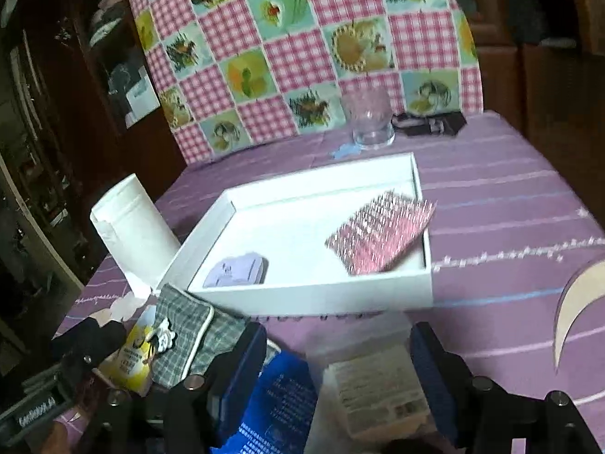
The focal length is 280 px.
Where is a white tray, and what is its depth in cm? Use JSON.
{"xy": [313, 295], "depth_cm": 20.5}
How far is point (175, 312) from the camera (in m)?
0.202
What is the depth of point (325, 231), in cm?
30.6
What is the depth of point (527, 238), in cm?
21.7
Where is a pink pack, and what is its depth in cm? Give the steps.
Location: (379, 231)
Endpoints: (344, 267), (418, 199)
Size in the image = sqrt((418 - 344)**2 + (267 - 199)**2) = 100 px
True size ~ 7.7 cm
Distance from the camera = focal length * true size / size in the image = 280 * 7.7 / 100 = 21.6 cm
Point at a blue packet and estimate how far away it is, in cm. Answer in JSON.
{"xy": [267, 431], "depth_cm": 14.5}
